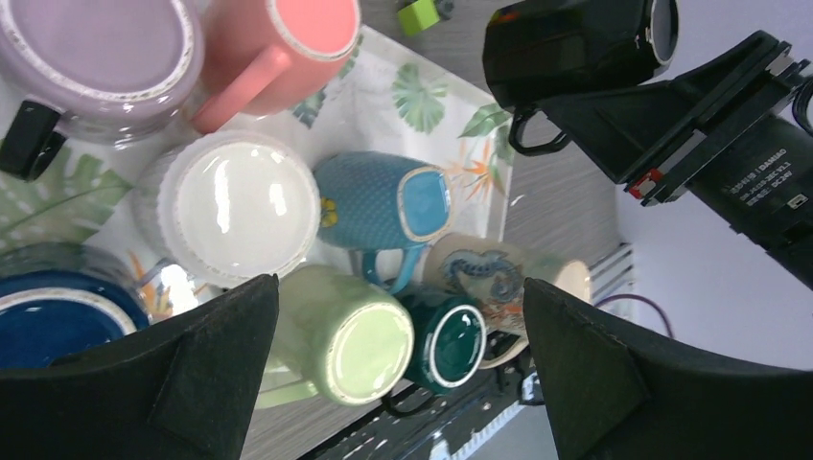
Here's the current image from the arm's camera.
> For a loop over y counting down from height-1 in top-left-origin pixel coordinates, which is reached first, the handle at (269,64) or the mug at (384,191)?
the mug
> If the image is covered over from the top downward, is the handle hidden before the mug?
yes
